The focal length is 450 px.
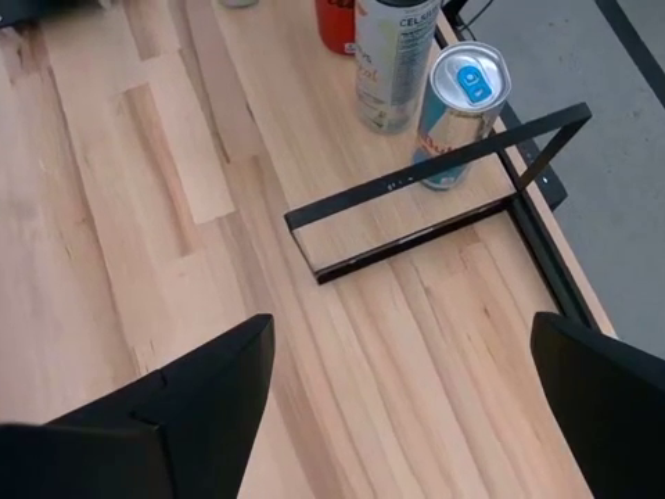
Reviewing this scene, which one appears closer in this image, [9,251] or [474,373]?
[474,373]

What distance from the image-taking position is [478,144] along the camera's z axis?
0.868 ft

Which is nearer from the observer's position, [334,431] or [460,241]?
[334,431]

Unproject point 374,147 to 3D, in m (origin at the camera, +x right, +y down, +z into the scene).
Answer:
(0.040, -0.095, 0.417)

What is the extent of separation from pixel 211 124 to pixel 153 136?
0.202 ft

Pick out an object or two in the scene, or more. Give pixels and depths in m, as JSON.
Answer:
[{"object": "blue can", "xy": [457, 96], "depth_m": 0.277}]

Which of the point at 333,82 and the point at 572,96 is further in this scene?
the point at 572,96

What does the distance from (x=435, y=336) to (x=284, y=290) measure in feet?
0.490

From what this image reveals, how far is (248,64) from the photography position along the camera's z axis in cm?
44.9

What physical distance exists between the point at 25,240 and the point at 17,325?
8.3 centimetres

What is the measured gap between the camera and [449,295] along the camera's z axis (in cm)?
42.3

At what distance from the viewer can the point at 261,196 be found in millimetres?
460

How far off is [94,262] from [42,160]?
0.130 meters

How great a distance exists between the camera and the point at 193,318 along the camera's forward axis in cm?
43.3

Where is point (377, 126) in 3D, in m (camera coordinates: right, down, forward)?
(0.041, -0.111, 0.406)

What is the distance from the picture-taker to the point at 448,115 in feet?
0.931

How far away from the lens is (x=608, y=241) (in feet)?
4.145

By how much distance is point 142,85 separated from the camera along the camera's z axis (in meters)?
0.501
